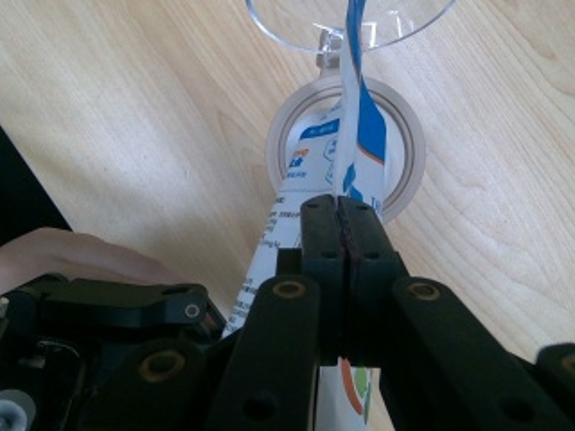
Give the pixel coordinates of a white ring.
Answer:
[403, 153]

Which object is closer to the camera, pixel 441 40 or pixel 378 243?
pixel 378 243

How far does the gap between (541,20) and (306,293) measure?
0.31 meters

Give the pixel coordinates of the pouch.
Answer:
(362, 135)

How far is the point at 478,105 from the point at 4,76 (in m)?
0.35

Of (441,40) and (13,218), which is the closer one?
(441,40)

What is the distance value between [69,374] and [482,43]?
312 mm

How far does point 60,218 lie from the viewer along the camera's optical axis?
32.8 cm

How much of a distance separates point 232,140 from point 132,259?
0.420 ft

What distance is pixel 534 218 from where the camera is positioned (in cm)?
27.7

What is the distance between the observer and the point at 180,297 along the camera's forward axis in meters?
0.14

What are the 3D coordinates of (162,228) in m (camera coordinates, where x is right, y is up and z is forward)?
(-0.091, -0.010, 0.290)

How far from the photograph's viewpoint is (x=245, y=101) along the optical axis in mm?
285

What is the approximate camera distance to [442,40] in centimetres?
27.7

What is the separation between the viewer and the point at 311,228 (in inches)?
3.75

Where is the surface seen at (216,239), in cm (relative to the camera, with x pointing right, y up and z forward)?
(-5.2, -1.8, 28.9)

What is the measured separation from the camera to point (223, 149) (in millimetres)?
286

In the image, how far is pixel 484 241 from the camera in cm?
28.0

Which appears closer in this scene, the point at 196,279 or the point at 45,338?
the point at 45,338
